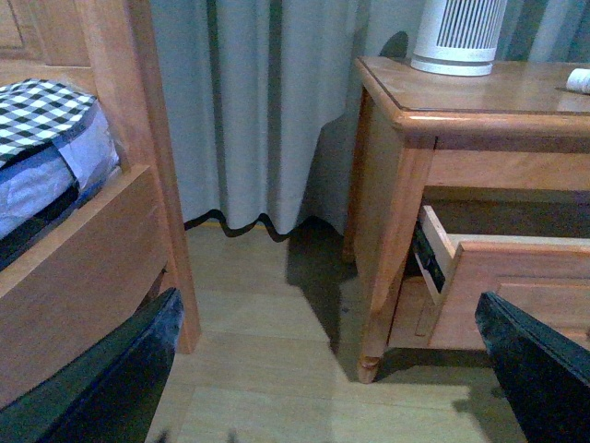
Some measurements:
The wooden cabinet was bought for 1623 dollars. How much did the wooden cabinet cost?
The wooden cabinet cost 1623 dollars.

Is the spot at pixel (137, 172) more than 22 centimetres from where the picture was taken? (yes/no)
yes

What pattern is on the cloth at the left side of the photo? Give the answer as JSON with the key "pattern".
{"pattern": "checkered"}

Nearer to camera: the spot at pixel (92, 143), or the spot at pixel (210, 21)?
the spot at pixel (92, 143)

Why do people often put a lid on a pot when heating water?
A lid keeps the heat and steam in, so the water boils sooner and uses less energy.

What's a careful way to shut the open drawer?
Push gently on the middle of its front so it slides in straight, and make sure nothing is caught in the gap.

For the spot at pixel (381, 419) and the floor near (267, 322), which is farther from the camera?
the floor near (267, 322)

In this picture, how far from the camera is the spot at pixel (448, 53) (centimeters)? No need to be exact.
56 centimetres

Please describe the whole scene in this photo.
This looks like a room with a wooden piece of furniture on the right, with a white ribbed object on top. On the left is a wooden frame holding some fabric, and a grey-blue curtain hangs at the back. Two dark gripper fingers reach in from the lower edges over a pale floor.

